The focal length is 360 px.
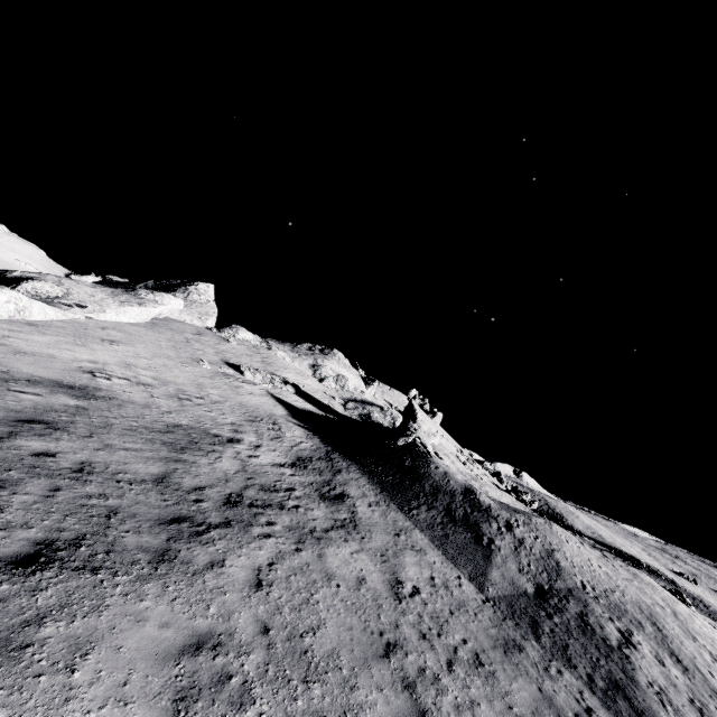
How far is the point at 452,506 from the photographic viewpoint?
1814cm

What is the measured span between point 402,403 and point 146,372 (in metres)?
47.4

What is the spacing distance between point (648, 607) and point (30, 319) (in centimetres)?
3358

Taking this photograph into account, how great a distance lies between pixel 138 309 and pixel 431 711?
105 ft

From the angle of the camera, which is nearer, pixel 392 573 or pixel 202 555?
pixel 202 555

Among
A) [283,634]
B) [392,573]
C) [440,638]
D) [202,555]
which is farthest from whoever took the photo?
[392,573]

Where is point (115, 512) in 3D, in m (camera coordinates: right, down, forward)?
(-5.66, 3.59, 8.36)

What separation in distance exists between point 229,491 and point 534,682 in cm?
992

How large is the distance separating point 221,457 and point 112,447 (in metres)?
4.19

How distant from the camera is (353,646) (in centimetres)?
712

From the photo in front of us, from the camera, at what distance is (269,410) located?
25406 mm

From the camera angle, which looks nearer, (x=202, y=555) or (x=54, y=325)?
(x=202, y=555)

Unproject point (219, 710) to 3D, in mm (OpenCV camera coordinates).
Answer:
(-1865, 4711, 4793)

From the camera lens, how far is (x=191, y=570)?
7.42 m

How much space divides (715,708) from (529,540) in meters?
7.02

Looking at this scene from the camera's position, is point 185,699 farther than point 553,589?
No

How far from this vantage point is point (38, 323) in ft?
64.8

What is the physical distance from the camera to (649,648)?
41.2ft

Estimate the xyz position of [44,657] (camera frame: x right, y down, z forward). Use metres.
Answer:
(-3.92, 3.72, 4.47)

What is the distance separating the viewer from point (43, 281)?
25188 millimetres

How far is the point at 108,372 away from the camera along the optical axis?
17922mm

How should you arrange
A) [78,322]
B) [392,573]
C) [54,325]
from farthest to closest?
1. [78,322]
2. [54,325]
3. [392,573]

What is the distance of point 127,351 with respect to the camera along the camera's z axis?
22.0m
